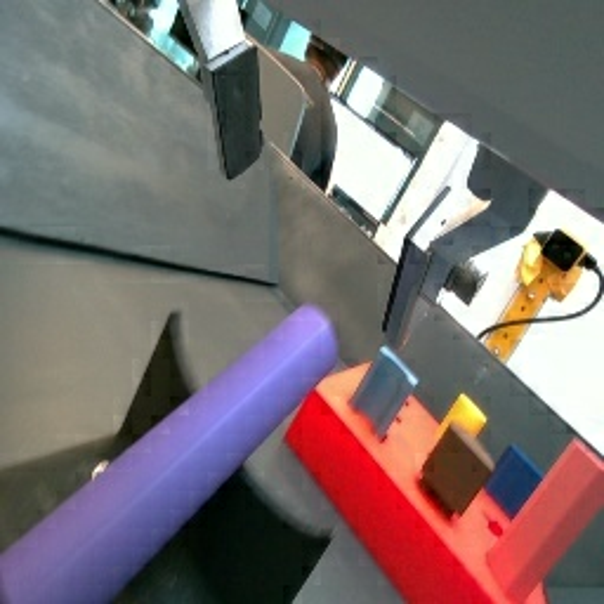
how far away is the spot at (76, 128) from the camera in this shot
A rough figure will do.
The spot at (76, 128) sits about 0.34 m away.
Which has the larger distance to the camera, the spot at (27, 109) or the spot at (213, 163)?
The spot at (213, 163) is the farther one.
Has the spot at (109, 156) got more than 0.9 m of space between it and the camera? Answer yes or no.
no
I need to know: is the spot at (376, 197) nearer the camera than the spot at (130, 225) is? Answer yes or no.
no
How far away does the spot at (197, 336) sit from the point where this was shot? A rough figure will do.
It's roughly 0.37 m from the lens.
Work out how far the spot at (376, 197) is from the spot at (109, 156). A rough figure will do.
The distance is about 2.24 m.
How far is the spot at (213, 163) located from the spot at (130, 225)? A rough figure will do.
About 0.18 m apart.
